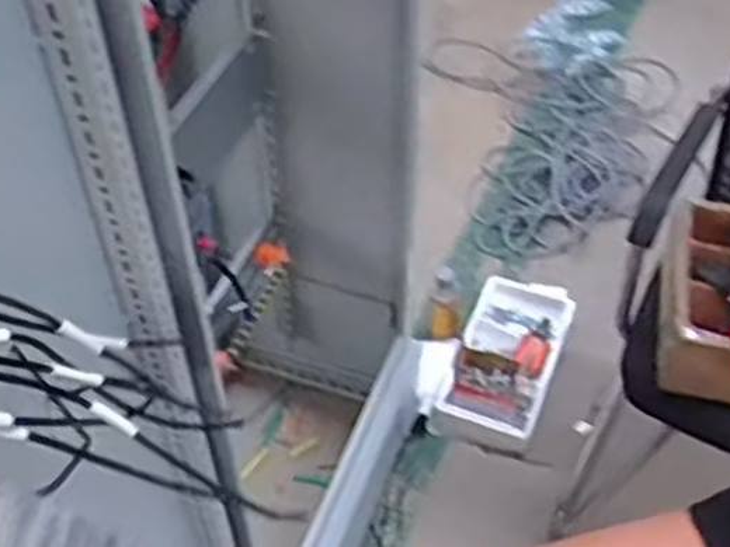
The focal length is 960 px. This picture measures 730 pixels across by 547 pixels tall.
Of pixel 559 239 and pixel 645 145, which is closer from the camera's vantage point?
pixel 559 239

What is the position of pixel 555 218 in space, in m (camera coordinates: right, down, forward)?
(0.384, -0.112, 1.931)

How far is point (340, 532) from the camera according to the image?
1482 mm

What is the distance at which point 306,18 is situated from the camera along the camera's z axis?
3.807 ft

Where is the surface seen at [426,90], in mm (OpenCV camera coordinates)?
(132, -395, 2072)

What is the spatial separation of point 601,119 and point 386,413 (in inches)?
37.74

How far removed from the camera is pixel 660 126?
2.161m

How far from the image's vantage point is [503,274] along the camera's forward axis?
1840mm

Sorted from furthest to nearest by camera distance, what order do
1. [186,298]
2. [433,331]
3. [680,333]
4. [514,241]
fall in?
1. [514,241]
2. [433,331]
3. [680,333]
4. [186,298]

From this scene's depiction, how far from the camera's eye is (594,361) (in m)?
1.707

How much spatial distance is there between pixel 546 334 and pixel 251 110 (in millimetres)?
738

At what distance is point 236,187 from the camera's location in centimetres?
139.9

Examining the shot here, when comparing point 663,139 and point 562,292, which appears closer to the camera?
point 562,292

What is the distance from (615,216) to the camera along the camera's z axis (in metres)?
1.974

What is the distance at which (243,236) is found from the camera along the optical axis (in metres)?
1.459

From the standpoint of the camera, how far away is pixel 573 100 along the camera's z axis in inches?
86.09

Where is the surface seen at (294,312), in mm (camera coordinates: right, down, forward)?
(-114, 62, 1561)

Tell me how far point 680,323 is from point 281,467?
72.4cm

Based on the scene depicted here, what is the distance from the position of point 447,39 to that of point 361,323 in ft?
3.317

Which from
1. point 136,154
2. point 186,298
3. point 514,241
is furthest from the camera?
point 514,241

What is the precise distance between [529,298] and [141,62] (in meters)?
1.344

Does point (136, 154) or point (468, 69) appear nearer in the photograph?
point (136, 154)

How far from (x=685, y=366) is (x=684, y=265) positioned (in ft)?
0.454
